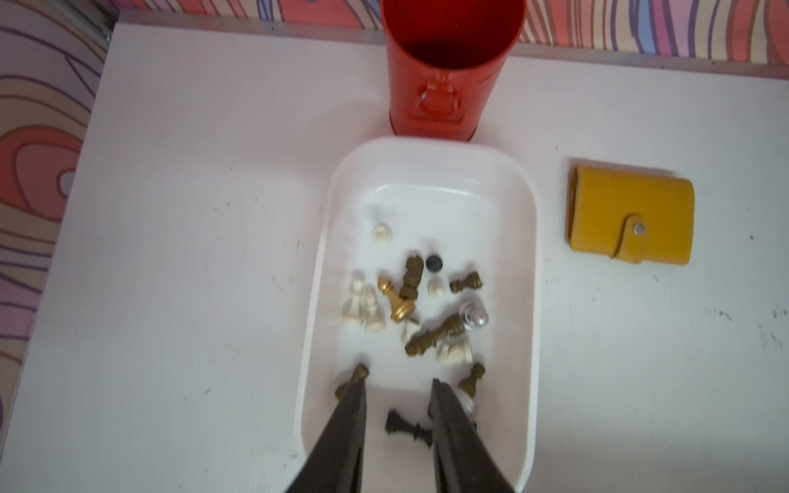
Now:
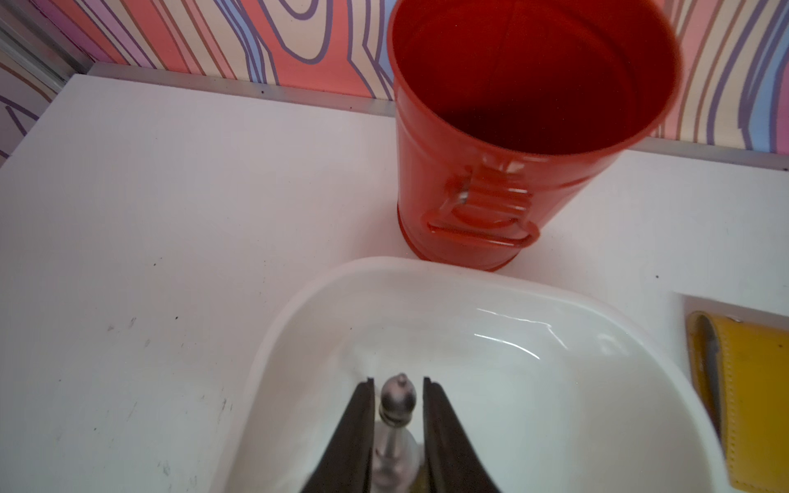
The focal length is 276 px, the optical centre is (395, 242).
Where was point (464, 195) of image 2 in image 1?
[424, 95]
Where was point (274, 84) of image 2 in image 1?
[280, 20]
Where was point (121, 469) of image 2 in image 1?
[247, 280]
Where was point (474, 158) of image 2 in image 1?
[427, 74]
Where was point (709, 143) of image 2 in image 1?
[614, 50]
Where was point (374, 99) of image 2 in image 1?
[363, 29]
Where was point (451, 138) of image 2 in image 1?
[416, 64]
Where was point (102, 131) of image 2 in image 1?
[156, 73]
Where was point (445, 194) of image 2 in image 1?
[416, 96]
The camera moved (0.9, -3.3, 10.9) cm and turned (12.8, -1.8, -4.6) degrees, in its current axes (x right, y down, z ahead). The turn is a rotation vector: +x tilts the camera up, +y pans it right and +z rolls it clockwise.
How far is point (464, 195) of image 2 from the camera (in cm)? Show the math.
Same point in image 1: (424, 95)
Lens distortion: small, but non-square pixels can throw off triangulation
Depth ≈ 9.4 cm
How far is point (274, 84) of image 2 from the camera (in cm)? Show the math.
Same point in image 1: (280, 20)
Lens distortion: small, but non-square pixels can throw off triangulation
Depth ≈ 26.5 cm
